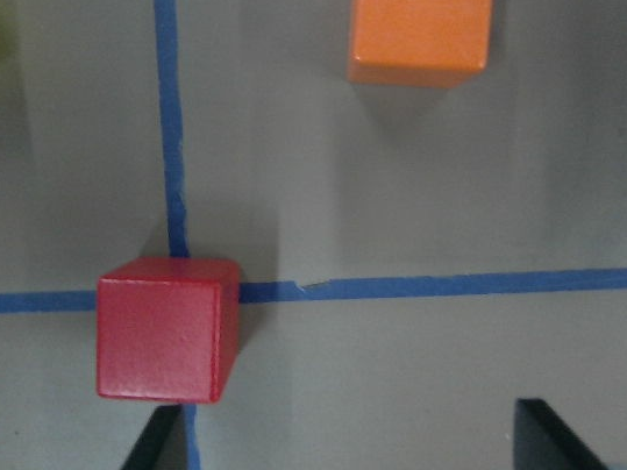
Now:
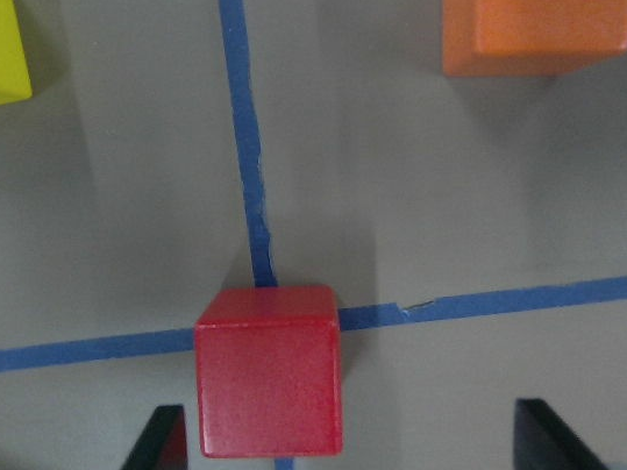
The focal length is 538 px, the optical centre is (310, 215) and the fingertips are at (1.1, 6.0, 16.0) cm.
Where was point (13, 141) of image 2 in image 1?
out of view
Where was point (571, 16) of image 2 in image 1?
[435, 36]
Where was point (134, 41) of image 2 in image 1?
[76, 27]
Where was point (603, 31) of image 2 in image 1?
[462, 51]
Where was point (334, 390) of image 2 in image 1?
[216, 345]
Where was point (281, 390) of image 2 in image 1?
[171, 343]
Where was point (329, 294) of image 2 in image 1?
[234, 268]
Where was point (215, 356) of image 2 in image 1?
[115, 308]
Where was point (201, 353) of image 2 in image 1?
[102, 304]
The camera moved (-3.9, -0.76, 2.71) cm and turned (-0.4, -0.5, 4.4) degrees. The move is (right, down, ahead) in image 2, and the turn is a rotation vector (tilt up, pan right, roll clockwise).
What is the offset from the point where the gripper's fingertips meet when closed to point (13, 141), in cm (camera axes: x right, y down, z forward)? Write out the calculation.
Same point in image 1: out of view, so can't triangulate
Depth ~ 22.4 cm
Right of the camera = (x - centre x) * depth / focal length = (13 - 310) * 22.4 / 538 = -12.4 cm
Down from the camera = (y - centre y) * depth / focal length = (141 - 215) * 22.4 / 538 = -3.1 cm
From the fingertips = (right, down, depth) - fingertips = (-12.4, -3.1, 22.4) - (1.1, 6.0, 16.0) = (-13.5, -9.1, 6.4) cm
Between the fingers? no
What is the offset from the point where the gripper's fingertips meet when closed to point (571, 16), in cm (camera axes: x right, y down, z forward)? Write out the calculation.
Same point in image 1: (435, 36)
Lens distortion: small
Corrected for the turn = (435, 36) rotated by (0.4, 0.5, -4.4) degrees = (426, 22)
Disparity in x = 426 - 571 = -145 px
Pixels from centre = 426 - 310 = 116 px
Depth = (focal length * move right - pixels from centre * move ahead) / disparity = (538 * (-3.9) - 116 * 2.71) / (-145) = (-2098.2 - 314.36) / (-145) = -2412.56 / (-145) = 16.6 cm
Right of the camera = (x - centre x) * depth / focal length = (571 - 310) * 16.6 / 538 = 8.1 cm
Down from the camera = (y - centre y) * depth / focal length = (16 - 215) * 16.6 / 538 = -6.1 cm
From the fingertips = (right, down, depth) - fingertips = (8.1, -6.1, 16.6) - (1.1, 6.0, 16.0) = (7.0, -12.1, 0.6) cm
Between the fingers? no
